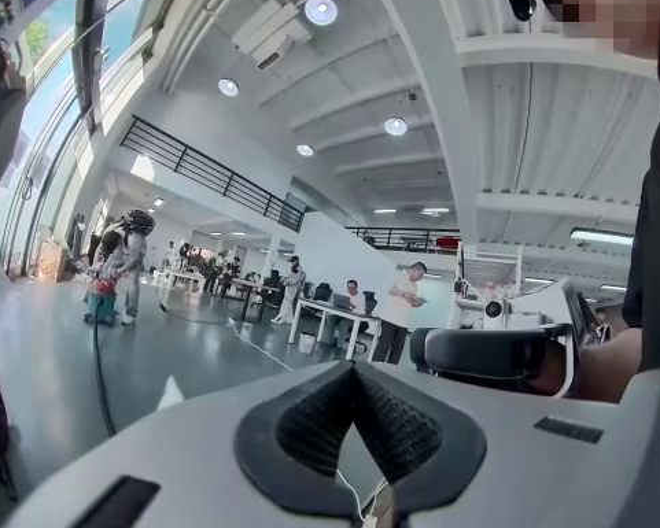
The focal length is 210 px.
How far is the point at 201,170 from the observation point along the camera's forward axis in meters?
5.006

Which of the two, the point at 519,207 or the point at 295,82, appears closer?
the point at 519,207

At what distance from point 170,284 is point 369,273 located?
5513 millimetres

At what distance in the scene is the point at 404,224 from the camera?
10044mm

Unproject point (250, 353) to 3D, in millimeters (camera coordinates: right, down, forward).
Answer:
(-1001, 1106, 2419)

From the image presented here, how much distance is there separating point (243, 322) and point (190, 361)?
2.072 m

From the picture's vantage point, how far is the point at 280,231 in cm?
735.1

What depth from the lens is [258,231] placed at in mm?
6946

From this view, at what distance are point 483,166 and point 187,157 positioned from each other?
6494mm

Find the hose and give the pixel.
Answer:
[99, 379]

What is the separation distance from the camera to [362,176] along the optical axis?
8.495m

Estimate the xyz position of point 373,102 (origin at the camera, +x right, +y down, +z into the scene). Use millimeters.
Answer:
(1168, -4646, 4947)

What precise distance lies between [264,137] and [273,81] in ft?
6.317

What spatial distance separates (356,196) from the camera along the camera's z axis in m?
10.330

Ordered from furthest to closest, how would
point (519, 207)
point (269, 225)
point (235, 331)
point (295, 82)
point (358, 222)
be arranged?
1. point (358, 222)
2. point (269, 225)
3. point (295, 82)
4. point (235, 331)
5. point (519, 207)

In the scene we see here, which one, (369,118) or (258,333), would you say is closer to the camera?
(258,333)

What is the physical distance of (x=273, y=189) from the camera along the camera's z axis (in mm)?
7051

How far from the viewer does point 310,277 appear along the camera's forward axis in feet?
22.482
